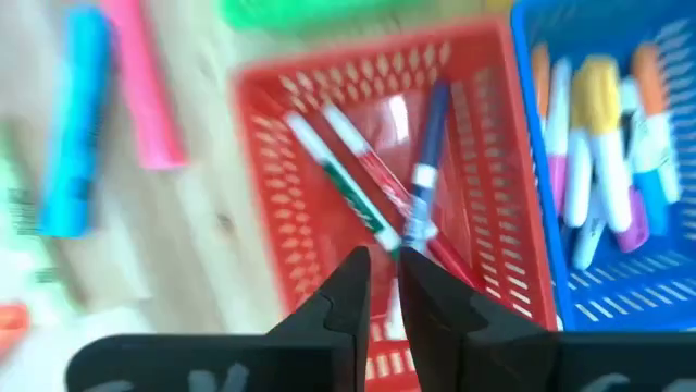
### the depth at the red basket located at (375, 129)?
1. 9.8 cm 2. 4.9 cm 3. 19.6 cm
3

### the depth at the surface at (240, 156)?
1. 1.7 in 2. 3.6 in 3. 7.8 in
3

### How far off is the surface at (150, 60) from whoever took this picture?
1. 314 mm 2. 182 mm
2

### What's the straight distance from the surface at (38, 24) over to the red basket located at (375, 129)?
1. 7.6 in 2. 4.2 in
1

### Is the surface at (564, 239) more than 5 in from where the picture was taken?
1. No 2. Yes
2

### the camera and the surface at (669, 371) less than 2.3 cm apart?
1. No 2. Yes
1

